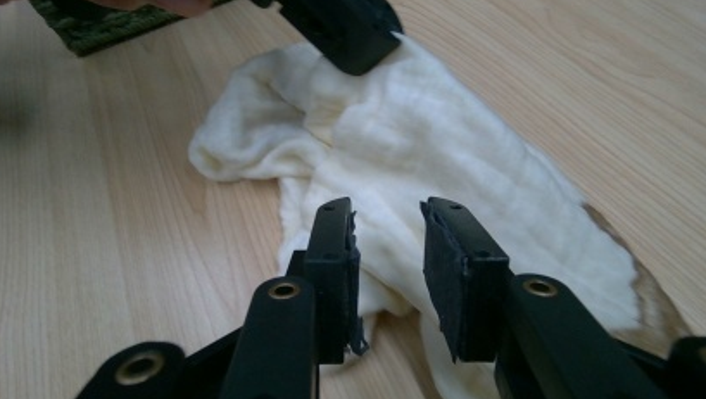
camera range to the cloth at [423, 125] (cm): 12.6
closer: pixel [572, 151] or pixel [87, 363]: pixel [87, 363]
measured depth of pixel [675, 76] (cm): 19.3
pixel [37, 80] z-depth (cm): 23.9
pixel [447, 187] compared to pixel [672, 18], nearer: pixel [447, 187]
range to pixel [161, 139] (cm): 20.1
